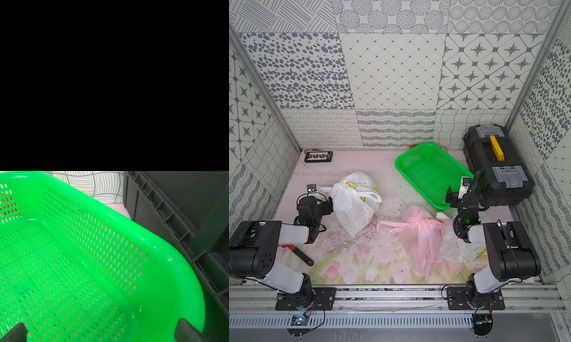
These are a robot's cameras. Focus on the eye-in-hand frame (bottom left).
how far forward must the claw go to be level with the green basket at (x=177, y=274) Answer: Roughly 0.05 m
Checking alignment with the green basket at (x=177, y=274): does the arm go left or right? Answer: Right
